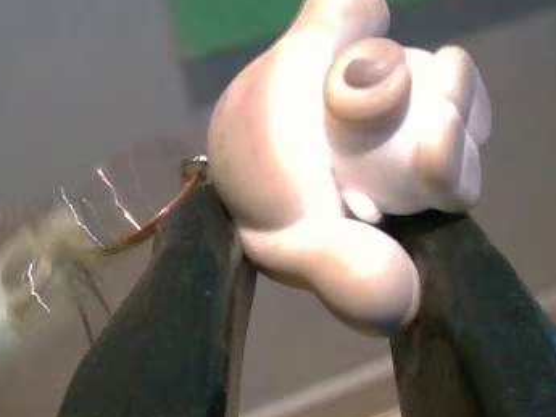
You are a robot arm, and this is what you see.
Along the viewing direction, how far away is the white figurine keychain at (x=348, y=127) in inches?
3.1 inches
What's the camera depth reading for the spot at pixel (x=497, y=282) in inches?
2.8 inches
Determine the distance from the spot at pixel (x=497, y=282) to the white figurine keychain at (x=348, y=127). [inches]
0.9 inches
